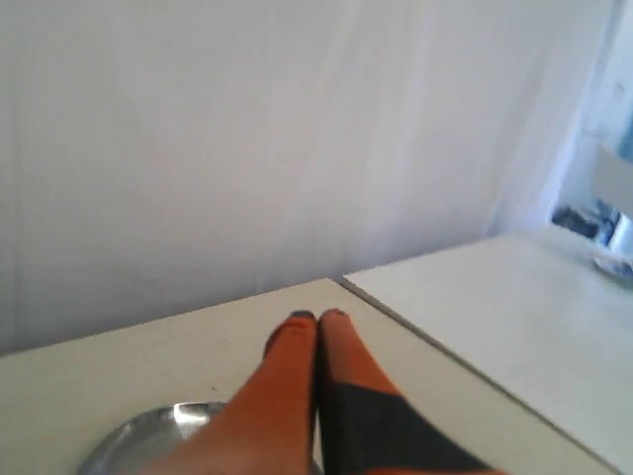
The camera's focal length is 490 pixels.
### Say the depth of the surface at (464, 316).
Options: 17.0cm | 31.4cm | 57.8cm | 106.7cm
106.7cm

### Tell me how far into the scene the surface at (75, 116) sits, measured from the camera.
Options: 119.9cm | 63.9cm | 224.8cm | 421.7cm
63.9cm

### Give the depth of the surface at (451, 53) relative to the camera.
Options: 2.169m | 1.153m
1.153m

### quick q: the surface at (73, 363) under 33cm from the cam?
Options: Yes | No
No

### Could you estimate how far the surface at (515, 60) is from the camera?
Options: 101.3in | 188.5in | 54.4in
54.4in

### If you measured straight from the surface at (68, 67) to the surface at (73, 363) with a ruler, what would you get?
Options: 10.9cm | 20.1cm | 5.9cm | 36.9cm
36.9cm

